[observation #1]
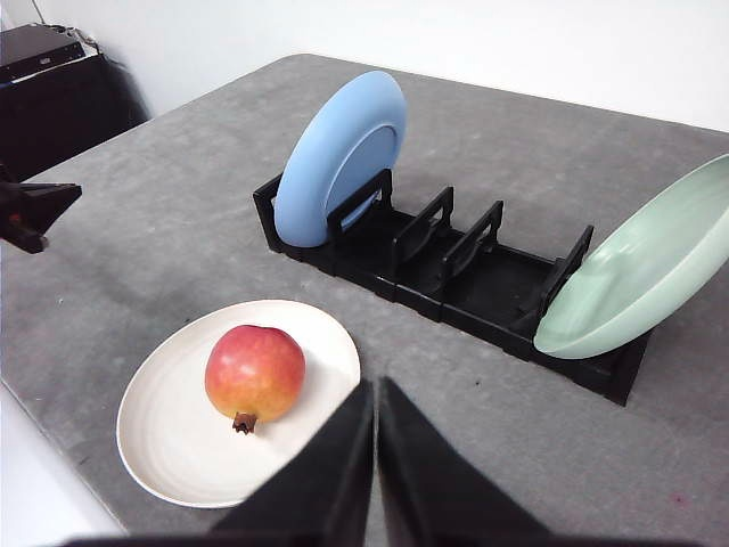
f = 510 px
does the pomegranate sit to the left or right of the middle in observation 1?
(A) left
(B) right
A
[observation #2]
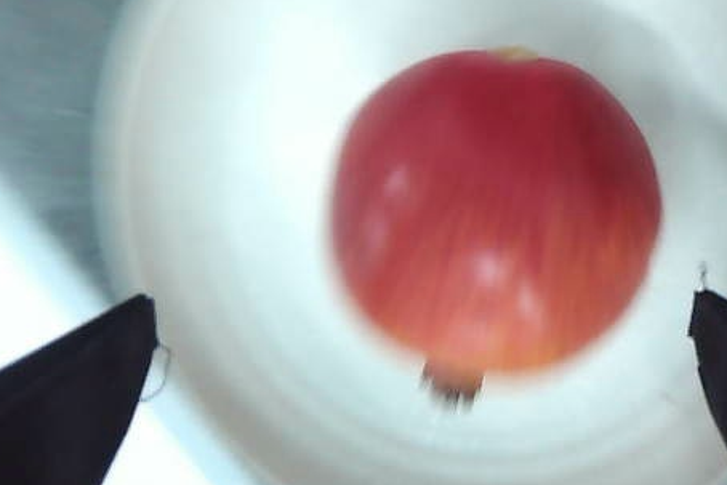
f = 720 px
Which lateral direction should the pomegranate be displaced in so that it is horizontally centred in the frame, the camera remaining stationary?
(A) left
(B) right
A
